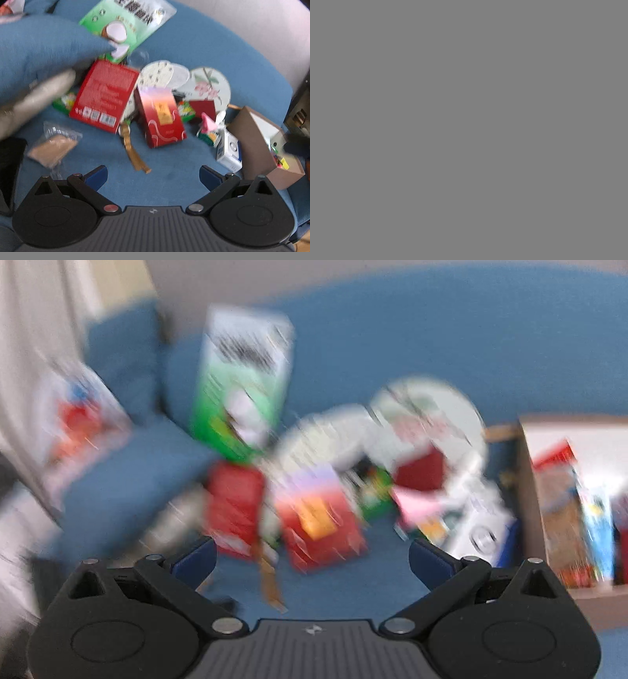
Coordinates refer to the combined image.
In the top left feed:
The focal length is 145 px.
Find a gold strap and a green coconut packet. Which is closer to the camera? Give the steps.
Gold strap: pixel (133, 151), depth ~ 26.1 cm
Green coconut packet: pixel (128, 29), depth ~ 31.4 cm
Depths: 26.1 < 31.4
Closer: gold strap
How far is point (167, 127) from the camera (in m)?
0.306
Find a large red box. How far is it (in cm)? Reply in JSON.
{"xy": [104, 95], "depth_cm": 24.9}
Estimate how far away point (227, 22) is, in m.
0.344
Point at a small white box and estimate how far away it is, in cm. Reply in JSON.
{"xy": [228, 153], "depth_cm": 32.8}
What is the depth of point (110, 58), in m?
0.320
